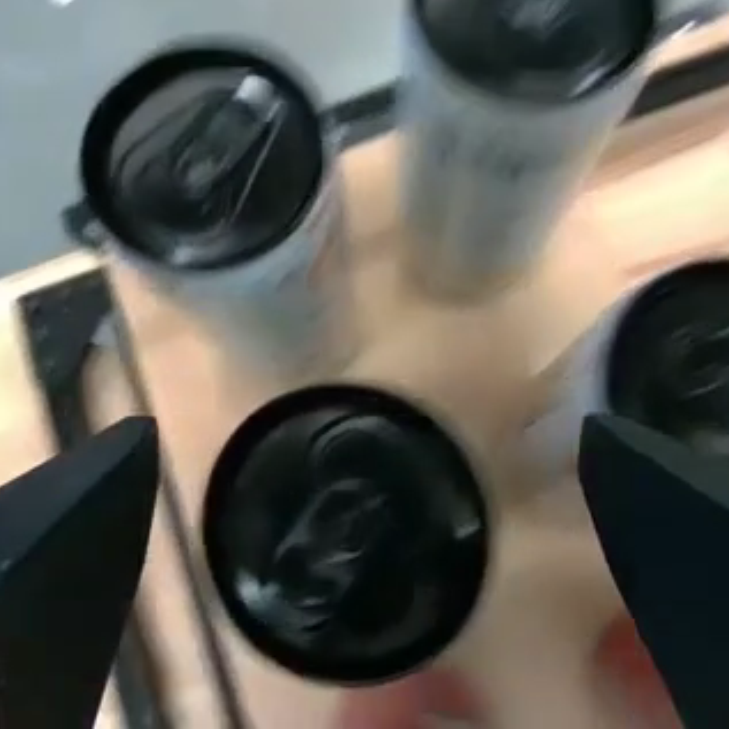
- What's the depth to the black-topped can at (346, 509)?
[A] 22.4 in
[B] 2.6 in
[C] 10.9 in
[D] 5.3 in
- D
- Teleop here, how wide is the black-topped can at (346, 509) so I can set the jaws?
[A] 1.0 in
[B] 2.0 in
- B
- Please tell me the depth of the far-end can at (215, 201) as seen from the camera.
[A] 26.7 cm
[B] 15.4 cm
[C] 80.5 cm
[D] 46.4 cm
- B
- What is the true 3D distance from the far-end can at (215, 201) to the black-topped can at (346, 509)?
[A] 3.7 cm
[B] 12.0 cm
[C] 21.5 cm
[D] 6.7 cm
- D
